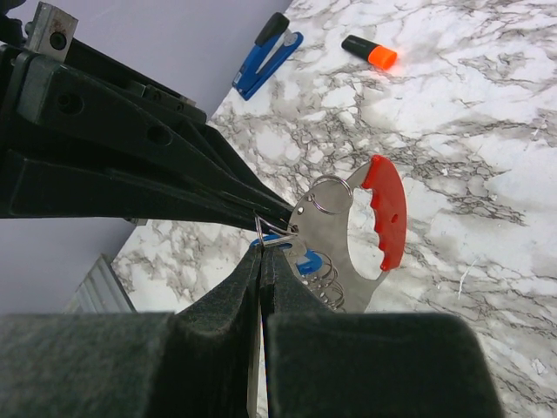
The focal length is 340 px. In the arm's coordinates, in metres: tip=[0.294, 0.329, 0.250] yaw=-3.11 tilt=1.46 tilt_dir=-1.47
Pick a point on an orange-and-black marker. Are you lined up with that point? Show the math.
Orange-and-black marker: pixel (376, 54)
Where the gripper would land if lowered vertically: (409, 341)
Offset right in the picture ≈ 0.043 m (measured in the arm's xy plane; from this camera angle, the point appears left of the landing spot)
Offset up in the picture ≈ 0.363 m
Picture right, in the arm's axes = (cos(yaw), sin(yaw)) = (cos(-3.11), sin(-3.11)) = (-1.000, -0.032)
Picture up, in the arm's axes = (-sin(yaw), cos(yaw)) = (0.032, -1.000)
Move = offset right × picture right + offset up × picture up = 0.043 × (-1.000, -0.032) + 0.363 × (0.032, -1.000) = (-0.031, -0.364) m
Target = tip + move = (0.294, 0.329) + (-0.031, -0.364) = (0.263, -0.035) m
Length of the move = √((-0.031)² + (-0.364)²) = 0.365 m
Lined up (within 0.02 m)? 0.365 ≥ 0.02, so no
